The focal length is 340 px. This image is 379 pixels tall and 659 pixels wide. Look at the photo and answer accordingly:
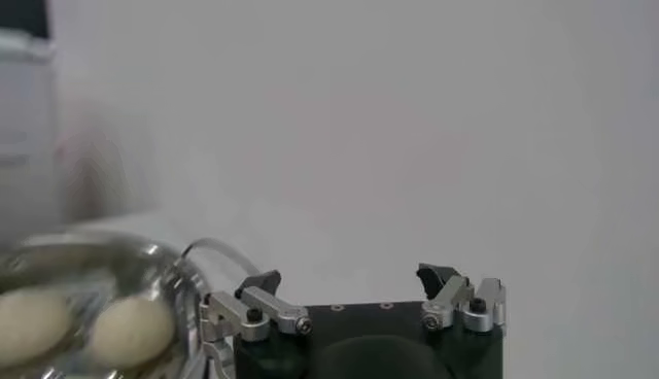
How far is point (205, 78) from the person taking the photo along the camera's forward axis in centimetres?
63.4

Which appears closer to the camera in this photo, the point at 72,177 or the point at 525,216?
the point at 525,216

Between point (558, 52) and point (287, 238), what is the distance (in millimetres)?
438

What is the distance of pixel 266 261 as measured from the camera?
621mm

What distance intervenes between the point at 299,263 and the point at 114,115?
2.346ft

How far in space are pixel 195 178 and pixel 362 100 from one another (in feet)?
1.526

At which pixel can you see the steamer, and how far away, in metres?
(154, 252), 0.407 metres

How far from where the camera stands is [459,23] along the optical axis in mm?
331

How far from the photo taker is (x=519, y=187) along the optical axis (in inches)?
12.81

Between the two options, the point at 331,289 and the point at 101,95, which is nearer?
the point at 331,289

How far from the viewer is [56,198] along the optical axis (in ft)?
3.268

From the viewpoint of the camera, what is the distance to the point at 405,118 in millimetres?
387

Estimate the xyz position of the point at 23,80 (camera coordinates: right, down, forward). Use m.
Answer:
(-0.772, -0.287, 0.839)

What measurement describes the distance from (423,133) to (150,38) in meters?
0.668

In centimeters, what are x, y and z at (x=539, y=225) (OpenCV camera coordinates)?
(19.7, 2.8, 32.1)

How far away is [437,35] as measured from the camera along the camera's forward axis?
1.137 ft

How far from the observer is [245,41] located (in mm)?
534

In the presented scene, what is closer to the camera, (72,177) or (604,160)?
(604,160)
